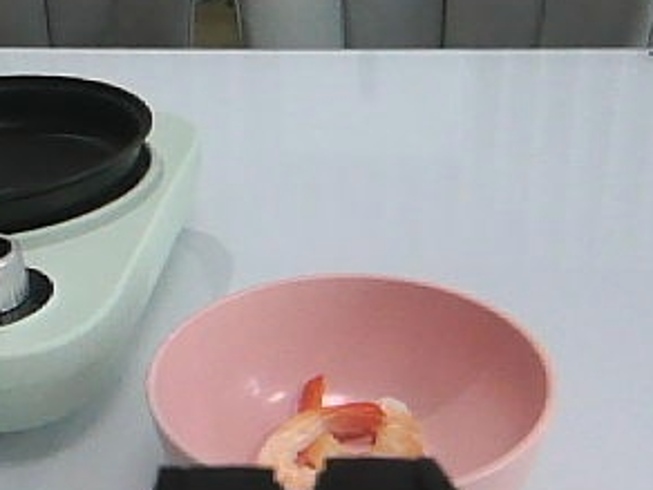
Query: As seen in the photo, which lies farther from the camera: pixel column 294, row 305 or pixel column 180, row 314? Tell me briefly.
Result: Pixel column 180, row 314, I'd say.
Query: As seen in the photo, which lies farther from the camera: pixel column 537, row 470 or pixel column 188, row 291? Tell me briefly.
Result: Pixel column 188, row 291, I'd say.
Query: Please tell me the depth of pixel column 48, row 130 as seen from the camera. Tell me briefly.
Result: I'd estimate 57.0 centimetres.
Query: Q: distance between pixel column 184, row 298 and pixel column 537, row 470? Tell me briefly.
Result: My estimate is 19.2 centimetres.
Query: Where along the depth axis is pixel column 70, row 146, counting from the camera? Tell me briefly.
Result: Close to 55.3 centimetres.
